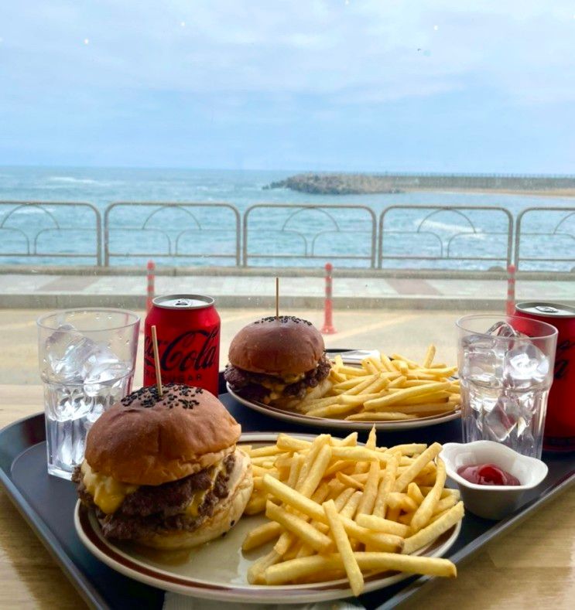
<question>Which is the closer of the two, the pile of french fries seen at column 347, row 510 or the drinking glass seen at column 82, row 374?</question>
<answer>I'd say the pile of french fries.</answer>
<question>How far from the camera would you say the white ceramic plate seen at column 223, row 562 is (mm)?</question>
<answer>Roughly 631 millimetres from the viewpoint.</answer>
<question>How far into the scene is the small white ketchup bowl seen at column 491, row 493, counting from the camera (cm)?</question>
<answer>68.1 centimetres from the camera.</answer>
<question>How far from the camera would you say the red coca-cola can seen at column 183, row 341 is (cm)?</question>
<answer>I'd say 82.3 centimetres.</answer>
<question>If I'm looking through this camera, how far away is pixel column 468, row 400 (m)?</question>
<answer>Pixel column 468, row 400 sits about 0.799 metres away.</answer>
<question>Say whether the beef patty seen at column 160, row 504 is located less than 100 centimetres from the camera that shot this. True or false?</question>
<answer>True</answer>
